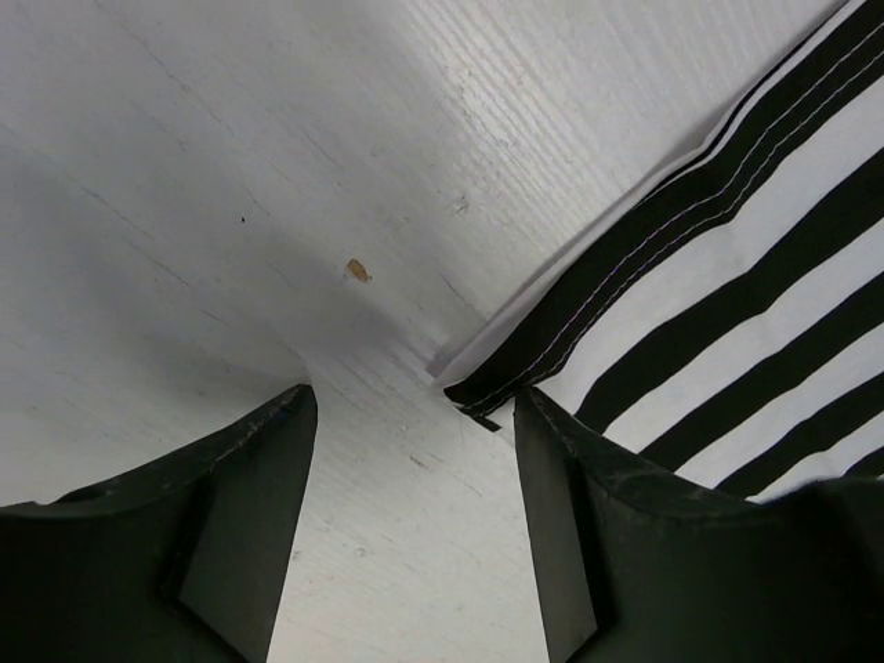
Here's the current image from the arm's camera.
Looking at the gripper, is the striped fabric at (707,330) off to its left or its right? Should be right.
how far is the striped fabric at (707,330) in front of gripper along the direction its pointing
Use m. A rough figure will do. 0.02 meters or so.
